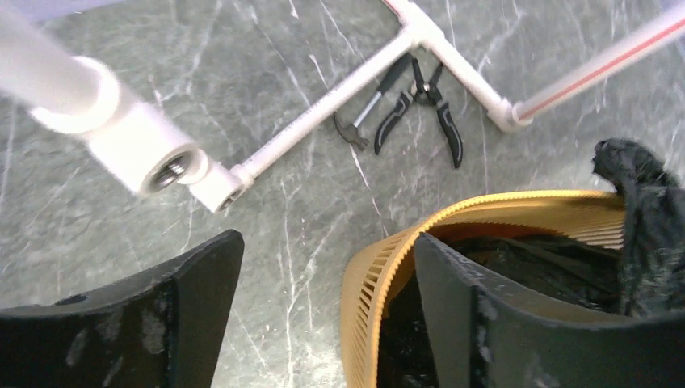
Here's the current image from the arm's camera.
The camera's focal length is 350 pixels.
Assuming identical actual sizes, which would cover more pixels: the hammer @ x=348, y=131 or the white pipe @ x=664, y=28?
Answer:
The white pipe.
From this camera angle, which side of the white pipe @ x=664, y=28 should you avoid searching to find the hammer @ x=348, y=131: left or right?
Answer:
Right.
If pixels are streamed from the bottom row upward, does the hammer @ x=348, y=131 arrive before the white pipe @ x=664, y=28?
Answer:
Yes.
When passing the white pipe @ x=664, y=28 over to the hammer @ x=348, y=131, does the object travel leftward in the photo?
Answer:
Yes.
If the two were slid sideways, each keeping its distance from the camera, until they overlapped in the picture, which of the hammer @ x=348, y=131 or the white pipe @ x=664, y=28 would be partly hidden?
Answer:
The hammer.
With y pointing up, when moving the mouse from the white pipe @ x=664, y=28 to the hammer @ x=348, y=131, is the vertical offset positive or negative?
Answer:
Negative.
